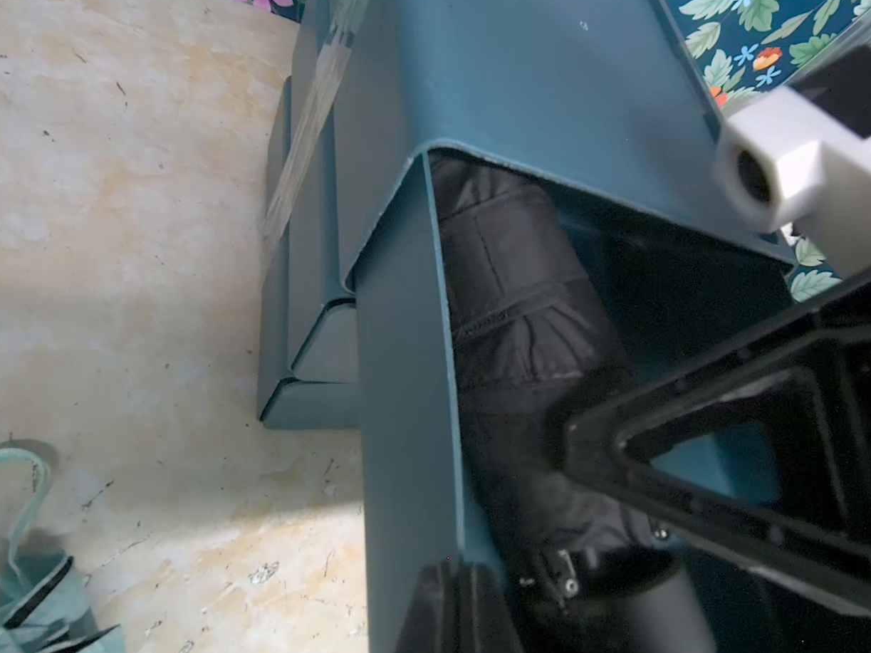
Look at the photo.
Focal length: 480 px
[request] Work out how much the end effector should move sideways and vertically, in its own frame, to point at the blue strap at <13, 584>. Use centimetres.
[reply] The gripper should go 19.3 centimetres to the left and 9.9 centimetres down.
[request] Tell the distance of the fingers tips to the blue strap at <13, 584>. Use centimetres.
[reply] 22.8 centimetres in a straight line.
